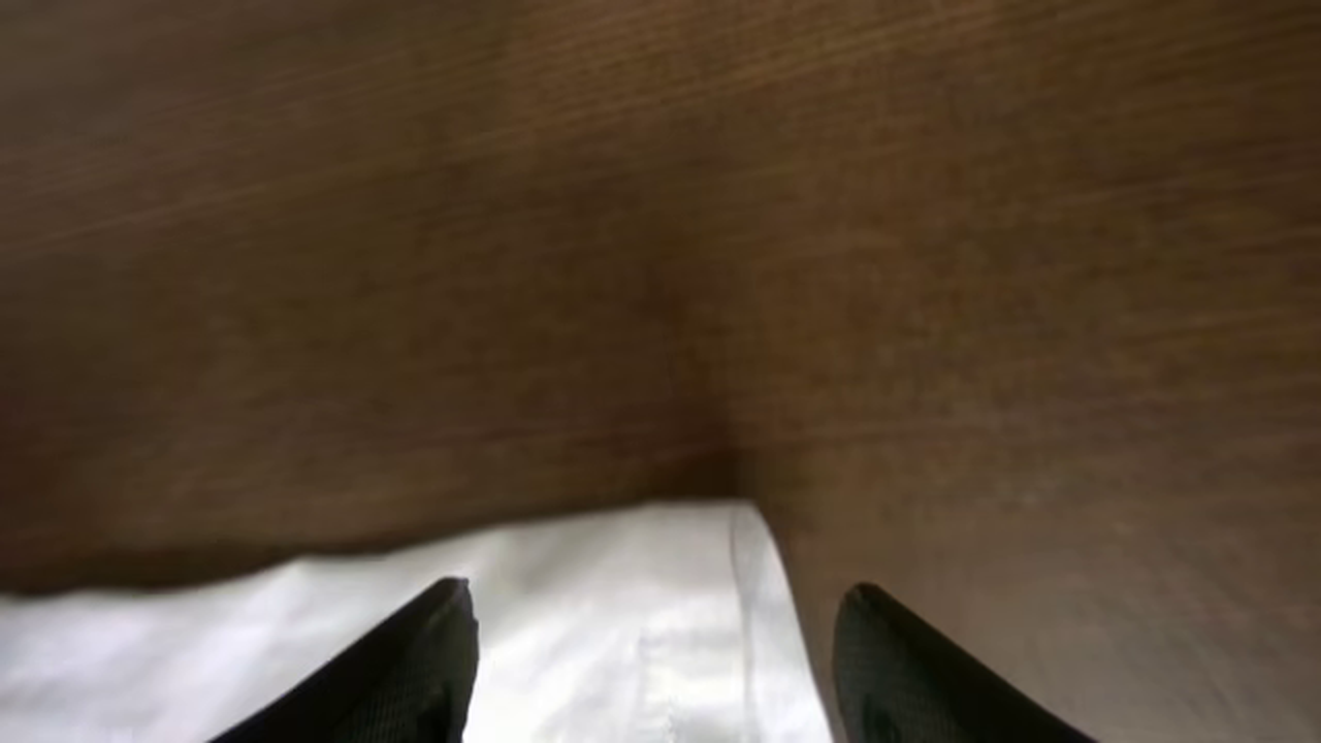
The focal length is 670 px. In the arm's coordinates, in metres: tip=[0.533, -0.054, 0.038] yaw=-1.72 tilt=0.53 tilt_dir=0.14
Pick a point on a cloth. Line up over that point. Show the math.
Cloth: at (640, 622)
Going straight down, the gripper lands at: (690, 557)
Error right in the image ≈ -0.010 m
Error up in the image ≈ -0.014 m
Image right, in the arm's axes = (cos(yaw), sin(yaw)) = (cos(-1.72), sin(-1.72)) = (-0.149, -0.989)
Image up, in the arm's axes = (-sin(yaw), cos(yaw)) = (0.989, -0.149)
Move = error right × image right + error up × image up = -0.010 × (-0.149, -0.989) + (-0.014) × (0.989, -0.149) = (-0.012, 0.012) m
Goal = tip + move = (0.533, -0.054) + (-0.012, 0.012) = (0.521, -0.042) m
Distance to move = √((-0.012)² + 0.012²) = 0.017 m
Lined up before moving (within 0.02 m)? 0.017 < 0.02, so yes
